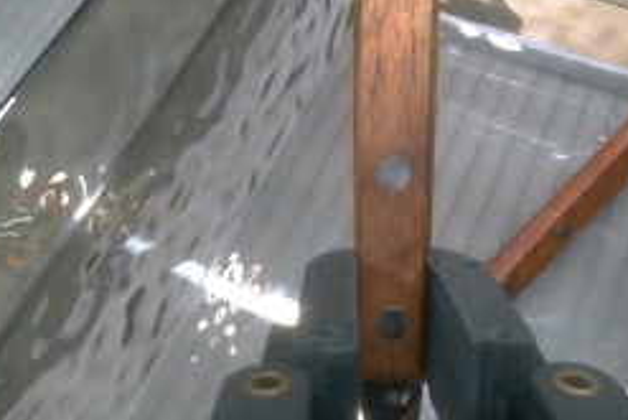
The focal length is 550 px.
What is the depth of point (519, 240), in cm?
18.5
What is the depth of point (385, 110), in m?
0.08
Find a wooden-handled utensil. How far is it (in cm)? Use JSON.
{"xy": [395, 143], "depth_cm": 8.2}
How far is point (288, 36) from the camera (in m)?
0.18
